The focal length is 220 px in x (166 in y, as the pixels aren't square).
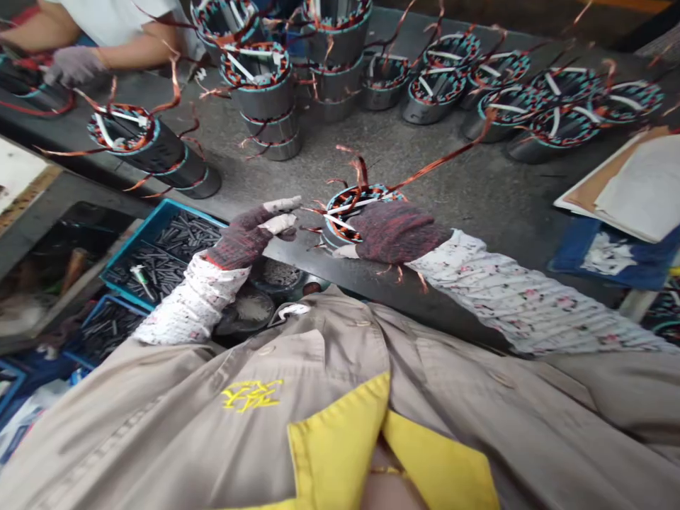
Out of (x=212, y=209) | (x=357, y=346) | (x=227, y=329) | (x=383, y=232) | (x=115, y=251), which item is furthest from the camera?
(x=227, y=329)

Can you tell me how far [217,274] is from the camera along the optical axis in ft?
0.844

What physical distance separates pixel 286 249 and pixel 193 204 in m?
0.300

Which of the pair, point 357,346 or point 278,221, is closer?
point 357,346

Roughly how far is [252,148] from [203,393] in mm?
675

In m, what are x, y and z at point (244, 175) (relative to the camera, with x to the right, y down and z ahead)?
(-0.257, -0.284, 0.559)

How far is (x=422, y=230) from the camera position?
0.894 ft

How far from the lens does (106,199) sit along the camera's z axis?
333 mm

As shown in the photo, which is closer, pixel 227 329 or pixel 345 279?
pixel 345 279

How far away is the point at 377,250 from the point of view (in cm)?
28.1

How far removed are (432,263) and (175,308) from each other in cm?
31.1

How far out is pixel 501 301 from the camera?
0.257m

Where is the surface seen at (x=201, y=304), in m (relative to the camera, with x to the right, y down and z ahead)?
(-0.178, 0.086, 0.258)

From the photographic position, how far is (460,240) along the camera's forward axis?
0.860ft

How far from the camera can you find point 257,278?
1.073 meters

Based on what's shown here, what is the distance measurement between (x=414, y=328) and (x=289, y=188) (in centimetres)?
49.1

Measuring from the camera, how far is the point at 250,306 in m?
1.073

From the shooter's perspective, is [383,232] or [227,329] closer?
[383,232]

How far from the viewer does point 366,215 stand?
285 millimetres

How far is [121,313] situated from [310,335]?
52.4 centimetres

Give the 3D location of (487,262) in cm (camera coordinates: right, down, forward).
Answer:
(14.9, 1.1, 26.2)

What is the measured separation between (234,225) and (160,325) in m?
0.188

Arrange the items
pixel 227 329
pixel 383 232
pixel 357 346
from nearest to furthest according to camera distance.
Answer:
pixel 357 346
pixel 383 232
pixel 227 329
